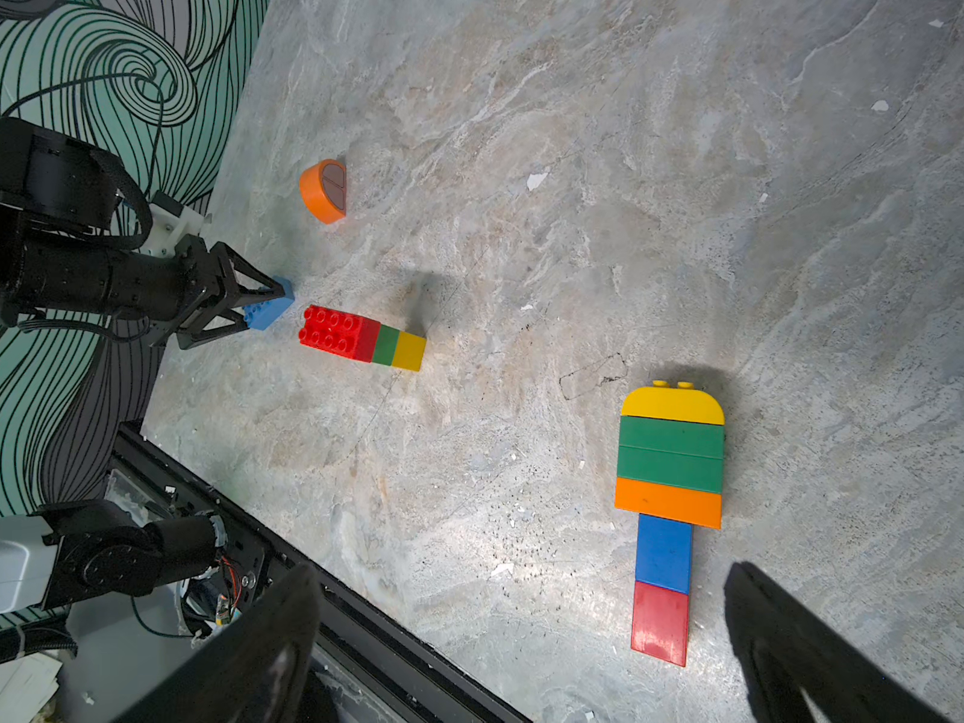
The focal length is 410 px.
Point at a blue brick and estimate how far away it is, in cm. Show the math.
Location: (662, 535)
Edges: (637, 552), (691, 555)
Size in pixels = √((691 − 637)² + (555 − 552)²) = 54 px
Physical size ≈ 3.2 cm
Distance = focal length × physical size ÷ size in pixels = 410 × 3.2 ÷ 54 = 24.3 cm
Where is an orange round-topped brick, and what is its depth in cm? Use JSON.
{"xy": [325, 179], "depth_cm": 46.5}
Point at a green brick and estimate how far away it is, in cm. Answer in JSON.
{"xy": [678, 470], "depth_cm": 25.9}
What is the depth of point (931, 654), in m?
0.221
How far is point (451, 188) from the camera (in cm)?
41.9
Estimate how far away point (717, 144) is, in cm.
31.2
